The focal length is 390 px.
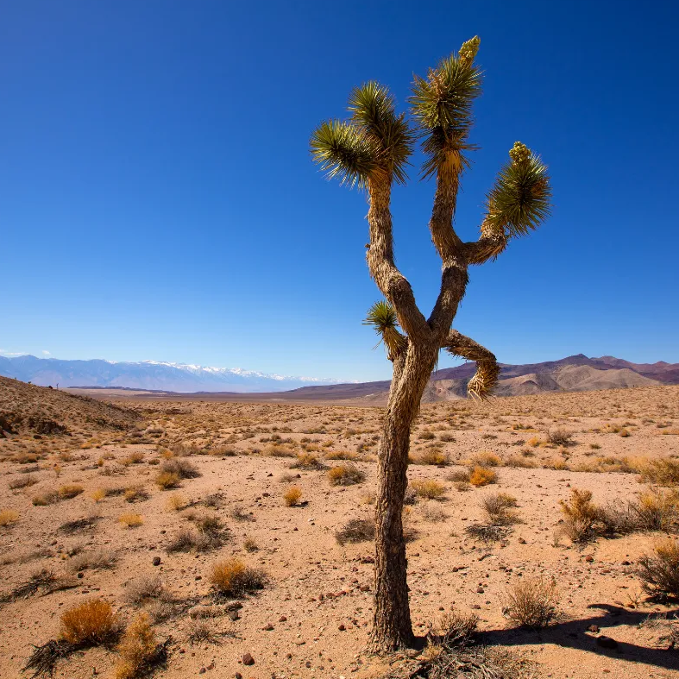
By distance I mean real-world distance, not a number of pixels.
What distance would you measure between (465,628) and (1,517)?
1087cm

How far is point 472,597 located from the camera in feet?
19.4

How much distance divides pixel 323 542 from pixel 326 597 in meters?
2.15

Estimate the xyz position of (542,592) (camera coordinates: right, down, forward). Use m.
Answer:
(2.70, 3.37, 5.25)

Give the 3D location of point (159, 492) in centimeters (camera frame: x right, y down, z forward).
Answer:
(-560, 474, 1220)

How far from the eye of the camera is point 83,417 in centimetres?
3098

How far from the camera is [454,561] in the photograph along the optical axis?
7.15m

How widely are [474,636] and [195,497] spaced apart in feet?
29.3

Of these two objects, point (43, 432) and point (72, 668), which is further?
point (43, 432)

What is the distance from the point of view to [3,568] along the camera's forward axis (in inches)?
291

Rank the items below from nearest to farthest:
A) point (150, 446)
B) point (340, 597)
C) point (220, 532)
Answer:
point (340, 597) → point (220, 532) → point (150, 446)

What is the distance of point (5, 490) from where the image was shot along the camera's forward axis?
12.4 metres

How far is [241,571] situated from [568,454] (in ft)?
48.7

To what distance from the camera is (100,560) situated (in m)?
7.52

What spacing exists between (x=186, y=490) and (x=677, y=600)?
11656 millimetres

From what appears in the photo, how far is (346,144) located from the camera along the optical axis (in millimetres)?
5943

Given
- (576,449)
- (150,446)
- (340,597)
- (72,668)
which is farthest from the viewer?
(150,446)

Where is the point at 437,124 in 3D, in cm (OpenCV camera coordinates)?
(147, -322, 589)

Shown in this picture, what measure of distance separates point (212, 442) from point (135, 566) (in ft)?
52.0

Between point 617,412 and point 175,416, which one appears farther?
point 175,416

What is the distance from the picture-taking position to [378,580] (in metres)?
4.72

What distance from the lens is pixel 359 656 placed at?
185 inches

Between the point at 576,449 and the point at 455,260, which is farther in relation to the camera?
the point at 576,449
